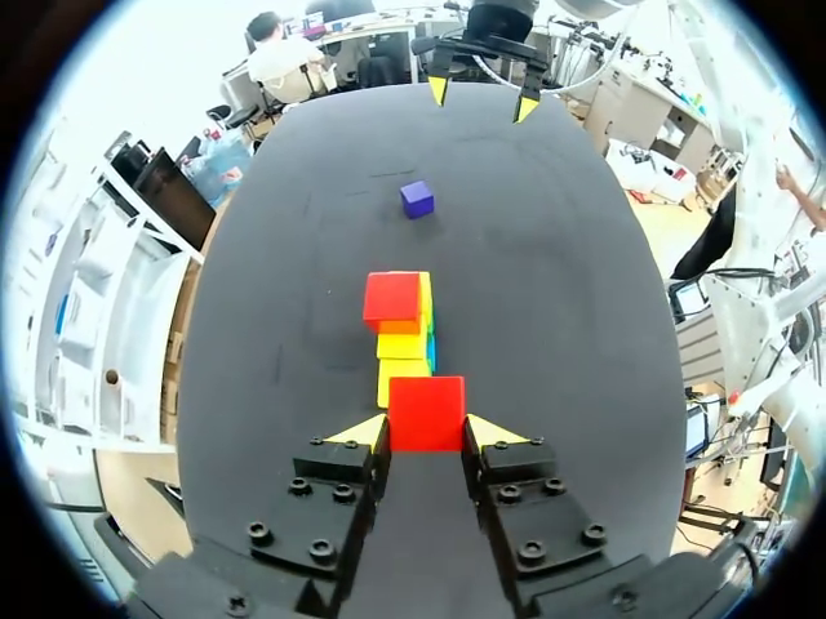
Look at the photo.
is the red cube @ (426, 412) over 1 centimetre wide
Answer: Yes
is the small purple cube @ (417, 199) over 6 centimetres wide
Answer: No
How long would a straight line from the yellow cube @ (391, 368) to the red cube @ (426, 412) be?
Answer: Around 7.3 centimetres.
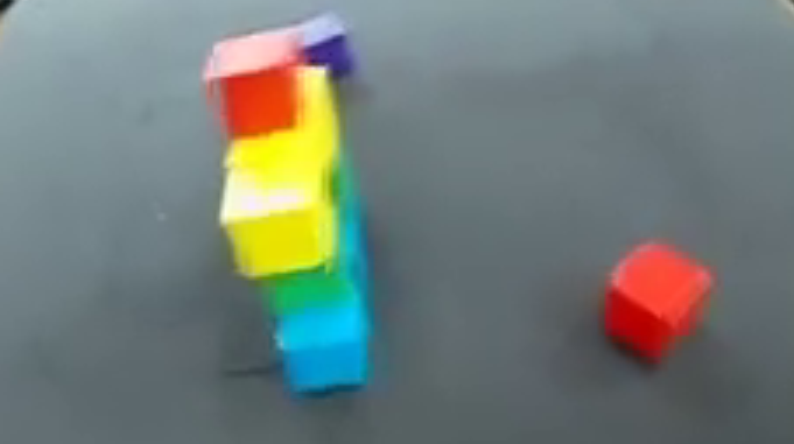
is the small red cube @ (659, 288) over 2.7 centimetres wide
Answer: Yes
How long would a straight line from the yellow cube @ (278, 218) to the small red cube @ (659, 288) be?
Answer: Around 15.5 centimetres.
